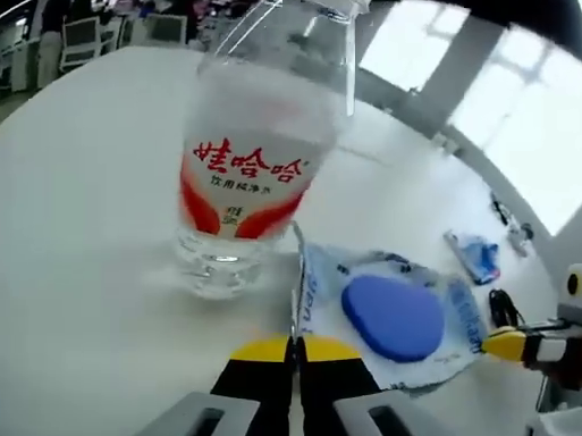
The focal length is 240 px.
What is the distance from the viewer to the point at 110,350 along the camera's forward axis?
88mm

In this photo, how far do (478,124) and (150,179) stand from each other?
2866mm

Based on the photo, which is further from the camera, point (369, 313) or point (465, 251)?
point (465, 251)

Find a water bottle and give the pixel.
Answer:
(242, 158)

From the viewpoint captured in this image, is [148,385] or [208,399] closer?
[208,399]

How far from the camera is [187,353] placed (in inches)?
4.23

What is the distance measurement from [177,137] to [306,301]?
22.3 cm

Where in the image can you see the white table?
(72, 237)

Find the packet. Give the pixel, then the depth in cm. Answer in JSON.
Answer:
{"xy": [474, 254], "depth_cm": 28.3}

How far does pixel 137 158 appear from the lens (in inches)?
7.72

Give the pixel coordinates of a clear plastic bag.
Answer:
(462, 315)

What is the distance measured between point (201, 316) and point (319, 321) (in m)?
0.072

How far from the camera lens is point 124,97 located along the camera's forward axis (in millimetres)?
275

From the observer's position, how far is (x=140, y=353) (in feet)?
0.312

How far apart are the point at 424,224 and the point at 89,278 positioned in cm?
39.6

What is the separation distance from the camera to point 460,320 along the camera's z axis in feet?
0.594

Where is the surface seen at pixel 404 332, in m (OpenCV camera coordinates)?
(0.084, 0.083, 0.150)

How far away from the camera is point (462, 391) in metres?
0.140

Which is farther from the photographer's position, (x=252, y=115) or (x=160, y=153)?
(x=160, y=153)

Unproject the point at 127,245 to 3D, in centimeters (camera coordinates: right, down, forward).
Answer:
(-11.1, 1.7, 13.5)

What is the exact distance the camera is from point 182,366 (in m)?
0.101
